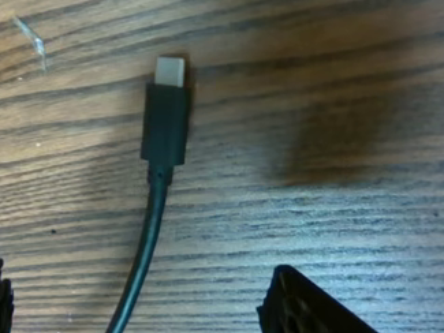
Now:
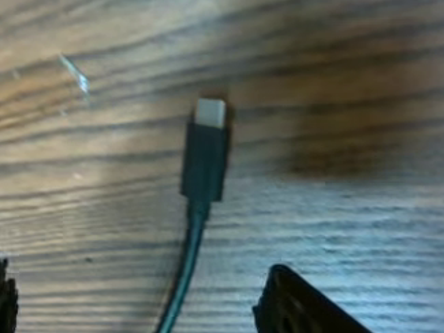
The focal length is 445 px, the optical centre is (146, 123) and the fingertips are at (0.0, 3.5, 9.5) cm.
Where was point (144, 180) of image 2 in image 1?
[105, 146]
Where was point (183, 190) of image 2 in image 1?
[145, 156]
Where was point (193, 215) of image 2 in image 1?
[155, 179]
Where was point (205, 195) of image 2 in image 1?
[166, 159]
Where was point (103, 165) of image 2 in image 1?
[63, 132]
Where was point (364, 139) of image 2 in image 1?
[329, 95]
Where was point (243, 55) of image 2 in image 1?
[203, 9]
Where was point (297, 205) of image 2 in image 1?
[261, 167]
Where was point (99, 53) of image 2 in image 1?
[53, 13]
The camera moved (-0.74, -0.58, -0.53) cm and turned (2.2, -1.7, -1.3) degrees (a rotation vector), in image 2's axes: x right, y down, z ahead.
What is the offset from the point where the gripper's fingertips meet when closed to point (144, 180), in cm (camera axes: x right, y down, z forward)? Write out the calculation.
Same point in image 1: (105, 146)
Lens distortion: small
Without the rotation = (105, 146) rotated by (-2.2, 1.7, 1.3) degrees = (117, 162)
Parallax in x = 117 - 144 = -27 px
Pixels from centre = 117 - 146 = -29 px
Depth = (focal length * move right - pixels from centre * move ahead) / parallax = (445 * (-0.74) - (-29) * (-0.53)) / (-27) = (-329.3 - 15.37) / (-27) = -344.67 / (-27) = 12.8 cm
Right of the camera = (x - centre x) * depth / focal length = (144 - 146) * 12.8 / 445 = -0.1 cm
Down from the camera = (y - centre y) * depth / focal length = (180 - 123) * 12.8 / 445 = 1.6 cm
Offset = (right, down, depth) - fingertips = (-0.1, 1.6, 12.8) - (0.0, 3.5, 9.5) = (-0.1, -1.9, 3.3) cm
If I closed now, would that point be between the fingertips? no
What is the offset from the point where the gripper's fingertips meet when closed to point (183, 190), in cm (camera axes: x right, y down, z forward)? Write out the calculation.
Same point in image 1: (145, 156)
Lens distortion: small
Without the rotation = (145, 156) rotated by (-2.2, 1.7, 1.3) degrees = (157, 173)
Parallax in x = 157 - 183 = -26 px
Pixels from centre = 157 - 146 = 11 px
Depth = (focal length * move right - pixels from centre * move ahead) / parallax = (445 * (-0.74) - 11 * (-0.53)) / (-26) = (-329.3 - (-5.83)) / (-26) = -323.47 / (-26) = 12.4 cm
Right of the camera = (x - centre x) * depth / focal length = (183 - 146) * 12.4 / 445 = 1.0 cm
Down from the camera = (y - centre y) * depth / focal length = (190 - 123) * 12.4 / 445 = 1.9 cm
Offset = (right, down, depth) - fingertips = (1.0, 1.9, 12.4) - (0.0, 3.5, 9.5) = (1.0, -1.6, 2.9) cm
If I closed now, would that point be between the fingertips? no
